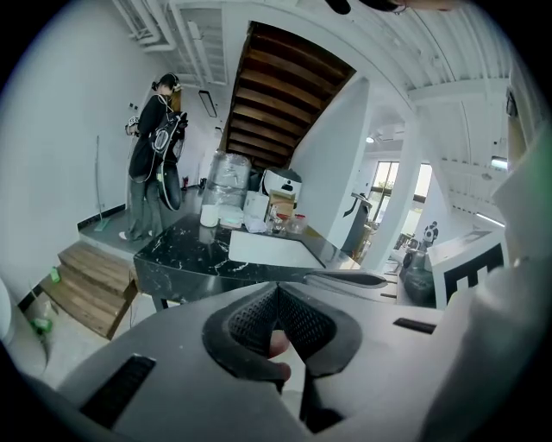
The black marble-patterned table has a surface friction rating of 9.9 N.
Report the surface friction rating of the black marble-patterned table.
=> 9.9 N
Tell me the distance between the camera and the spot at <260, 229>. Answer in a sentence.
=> Its depth is about 0.73 metres.
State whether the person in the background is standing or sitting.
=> Standing
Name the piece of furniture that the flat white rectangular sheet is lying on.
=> The flat white sheet is on the black marble-patterned table.
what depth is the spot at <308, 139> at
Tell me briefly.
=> Approximately 1.94 metres.
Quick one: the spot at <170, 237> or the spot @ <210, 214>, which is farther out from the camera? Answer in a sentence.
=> The spot @ <210, 214>, it's more distant.
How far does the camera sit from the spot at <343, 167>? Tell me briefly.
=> Approximately 1.25 metres.
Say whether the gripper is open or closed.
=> Its tips are closed together
